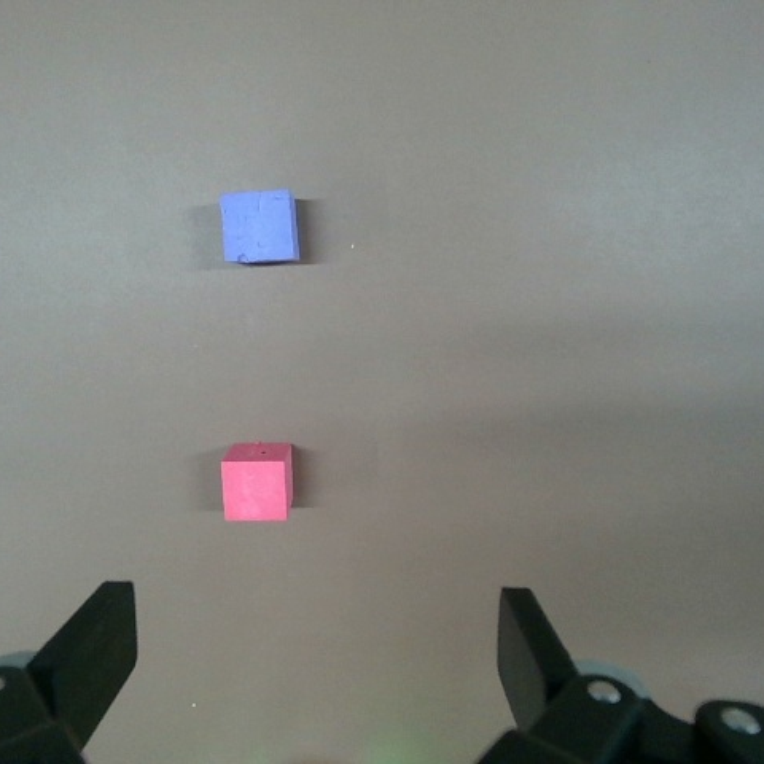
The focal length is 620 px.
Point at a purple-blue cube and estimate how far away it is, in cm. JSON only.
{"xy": [260, 228], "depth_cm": 53.9}
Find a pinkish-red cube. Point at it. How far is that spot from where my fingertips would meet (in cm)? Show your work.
Where the fingertips would meet: pixel (318, 622), depth: about 16.4 cm
Pinkish-red cube: pixel (258, 483), depth: about 58.1 cm
Forward = object depth - fingertip depth = 58.1 - 16.4 = 41.7 cm
Right of the fingertips: about -8.2 cm
Down from the fingertips: about 2.6 cm
Total distance = sqrt(forward^2 + right^2 + down^2) = sqrt(41.7^2 + (-8.2)^2 + 2.6^2) = 42.6 cm
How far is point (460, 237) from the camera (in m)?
0.598
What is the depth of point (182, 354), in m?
0.617
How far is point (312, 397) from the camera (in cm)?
62.6
